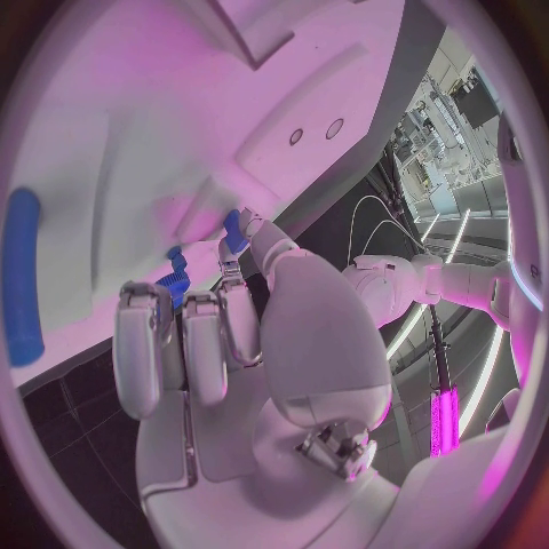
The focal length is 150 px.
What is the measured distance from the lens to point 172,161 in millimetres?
61

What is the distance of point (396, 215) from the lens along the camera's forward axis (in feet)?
1.673

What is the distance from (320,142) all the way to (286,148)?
0.155ft

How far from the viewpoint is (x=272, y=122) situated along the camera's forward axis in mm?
78

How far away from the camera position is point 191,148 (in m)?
0.063

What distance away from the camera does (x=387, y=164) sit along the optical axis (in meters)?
0.478

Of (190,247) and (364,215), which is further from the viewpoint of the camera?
(364,215)

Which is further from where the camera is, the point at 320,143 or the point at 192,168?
the point at 320,143

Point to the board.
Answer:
(173, 103)

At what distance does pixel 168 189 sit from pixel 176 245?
59mm

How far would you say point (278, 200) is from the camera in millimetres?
189

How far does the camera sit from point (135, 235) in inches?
2.98

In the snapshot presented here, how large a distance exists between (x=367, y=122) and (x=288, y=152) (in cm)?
14.1

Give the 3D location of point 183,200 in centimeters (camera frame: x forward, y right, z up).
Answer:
(8.9, -5.7, 3.9)

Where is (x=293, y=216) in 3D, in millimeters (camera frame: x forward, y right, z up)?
(316, 52, 98)

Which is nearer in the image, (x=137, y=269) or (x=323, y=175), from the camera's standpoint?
(x=137, y=269)

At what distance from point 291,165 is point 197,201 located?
88 mm

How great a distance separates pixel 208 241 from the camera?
163 mm

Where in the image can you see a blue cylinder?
(23, 276)
